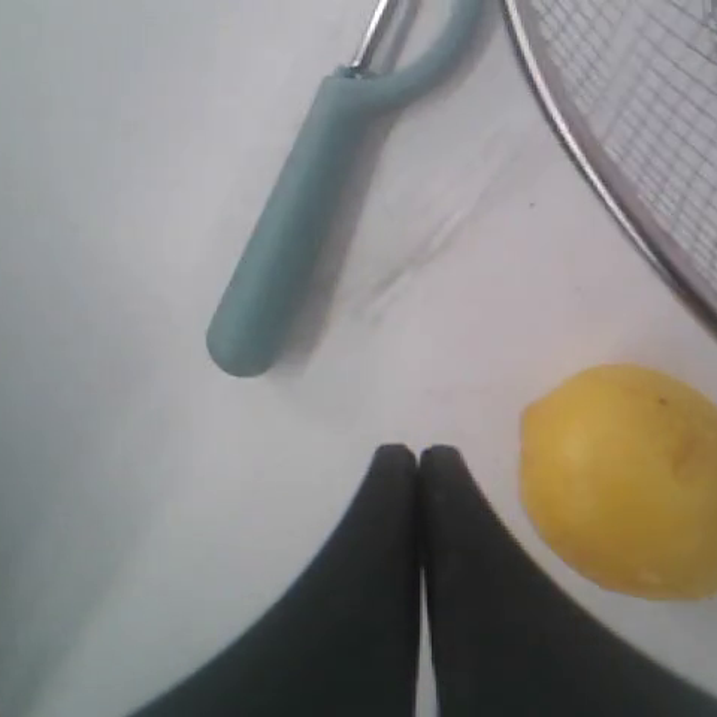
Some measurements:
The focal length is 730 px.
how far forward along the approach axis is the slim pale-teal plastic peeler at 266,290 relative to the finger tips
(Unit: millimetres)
Something like 113 mm.
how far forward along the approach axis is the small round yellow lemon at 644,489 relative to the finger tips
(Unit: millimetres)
Something like 43 mm.
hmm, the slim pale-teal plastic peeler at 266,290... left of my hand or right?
Left, judging by the image.
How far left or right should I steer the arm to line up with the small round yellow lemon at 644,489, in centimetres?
5.3 cm to the right.
